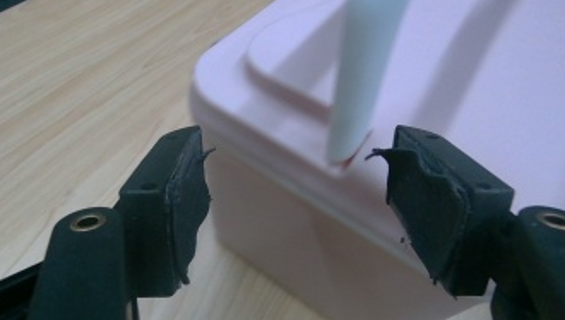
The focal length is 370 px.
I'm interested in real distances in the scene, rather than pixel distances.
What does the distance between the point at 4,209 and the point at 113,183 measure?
0.077 metres

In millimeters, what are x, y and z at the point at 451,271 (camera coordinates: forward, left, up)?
(84, -38, -25)

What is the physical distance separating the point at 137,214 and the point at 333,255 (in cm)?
12.5

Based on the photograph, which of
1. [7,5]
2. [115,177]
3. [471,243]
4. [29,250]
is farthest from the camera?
[7,5]

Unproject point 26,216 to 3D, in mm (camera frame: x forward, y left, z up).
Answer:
(262, 186, -41)

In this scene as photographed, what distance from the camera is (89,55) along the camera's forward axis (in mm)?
370

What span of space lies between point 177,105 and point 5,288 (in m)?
0.289

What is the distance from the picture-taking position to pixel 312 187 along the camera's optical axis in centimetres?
15.1

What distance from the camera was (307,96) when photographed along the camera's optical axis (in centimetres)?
15.8

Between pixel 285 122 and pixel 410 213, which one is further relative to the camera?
pixel 285 122

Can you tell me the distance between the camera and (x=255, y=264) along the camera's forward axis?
251 mm

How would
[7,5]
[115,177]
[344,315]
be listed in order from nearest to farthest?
[344,315]
[115,177]
[7,5]

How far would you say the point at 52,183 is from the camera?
280 millimetres

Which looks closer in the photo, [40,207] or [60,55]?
[40,207]

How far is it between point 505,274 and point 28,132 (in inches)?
13.82

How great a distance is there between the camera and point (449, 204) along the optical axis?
0.083 metres

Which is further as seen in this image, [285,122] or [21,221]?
[21,221]

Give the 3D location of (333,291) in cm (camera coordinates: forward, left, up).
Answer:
(21.1, -2.9, -7.5)

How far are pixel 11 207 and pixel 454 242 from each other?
0.984ft

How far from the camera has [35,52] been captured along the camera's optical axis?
0.366 meters

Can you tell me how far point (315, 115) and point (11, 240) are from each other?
0.771 ft

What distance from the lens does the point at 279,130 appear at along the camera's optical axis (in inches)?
6.11

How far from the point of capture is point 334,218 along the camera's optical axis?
0.155 m
